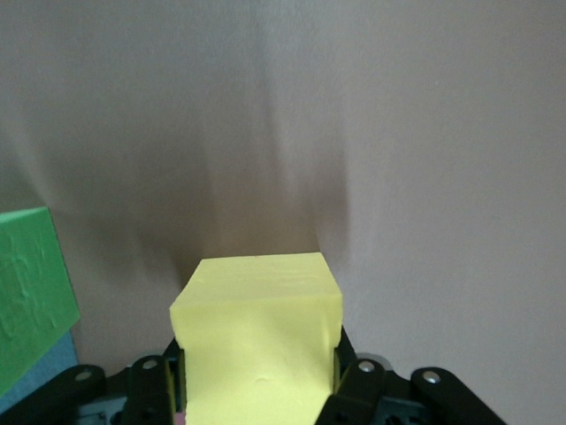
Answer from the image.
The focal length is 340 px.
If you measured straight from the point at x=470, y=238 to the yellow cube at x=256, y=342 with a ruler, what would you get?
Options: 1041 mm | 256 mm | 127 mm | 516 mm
127 mm
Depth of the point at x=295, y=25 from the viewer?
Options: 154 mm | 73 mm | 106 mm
154 mm
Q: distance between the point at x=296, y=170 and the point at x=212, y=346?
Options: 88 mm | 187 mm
88 mm
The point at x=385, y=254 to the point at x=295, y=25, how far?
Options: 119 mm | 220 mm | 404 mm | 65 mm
119 mm
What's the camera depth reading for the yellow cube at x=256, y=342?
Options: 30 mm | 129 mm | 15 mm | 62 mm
129 mm
